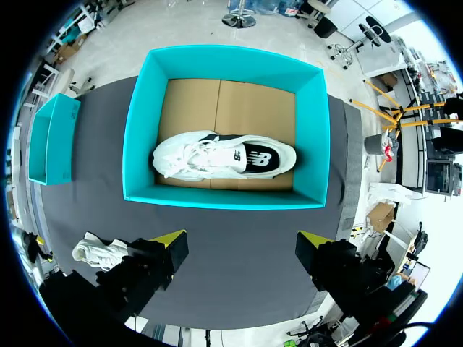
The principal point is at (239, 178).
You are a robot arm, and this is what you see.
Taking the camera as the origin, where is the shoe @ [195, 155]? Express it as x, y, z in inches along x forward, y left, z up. (10.5, 3.4, 1.6)
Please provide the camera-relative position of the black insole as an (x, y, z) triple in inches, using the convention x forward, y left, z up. (12.5, -1.7, 1.5)
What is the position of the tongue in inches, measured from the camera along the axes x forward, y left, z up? (10.4, 1.4, 1.4)
